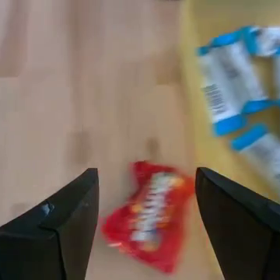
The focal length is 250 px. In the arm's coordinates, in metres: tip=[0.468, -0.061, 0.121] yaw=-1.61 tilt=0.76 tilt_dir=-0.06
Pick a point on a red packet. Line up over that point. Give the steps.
Red packet: at (147, 215)
Going straight down, the gripper lands at: (141, 210)
Error right in the image ≈ 0.005 m
Error up in the image ≈ -0.004 m
Image right, in the arm's axes = (cos(yaw), sin(yaw)) = (cos(-1.61), sin(-1.61)) = (-0.039, -0.999)
Image up, in the arm's axes = (-sin(yaw), cos(yaw)) = (0.999, -0.039)
Move = error right × image right + error up × image up = 0.005 × (-0.039, -0.999) + (-0.004) × (0.999, -0.039) = (-0.004, -0.005) m
Target = tip + move = (0.468, -0.061) + (-0.004, -0.005) = (0.464, -0.066) m
Length of the move = √((-0.004)² + (-0.005)²) = 0.006 m
Lined up to begin with (within 0.02 m)? 0.006 < 0.02, so yes
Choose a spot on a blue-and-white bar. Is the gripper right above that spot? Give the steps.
Blue-and-white bar: at (232, 77)
Going straight down, the gripper lands at: (141, 210)
Error right in the image ≈ 0.089 m
Error up in the image ≈ 0.124 m
Image right, in the arm's axes = (cos(yaw), sin(yaw)) = (cos(-1.61), sin(-1.61)) = (-0.039, -0.999)
Image up, in the arm's axes = (-sin(yaw), cos(yaw)) = (0.999, -0.039)
Move = error right × image right + error up × image up = 0.089 × (-0.039, -0.999) + 0.124 × (0.999, -0.039) = (0.120, -0.094) m
Target = tip + move = (0.468, -0.061) + (0.120, -0.094) = (0.588, -0.155) m
Length of the move = √(0.120² + (-0.094)²) = 0.152 m
Lined up (within 0.02 m)? 0.152 ≥ 0.02, so no
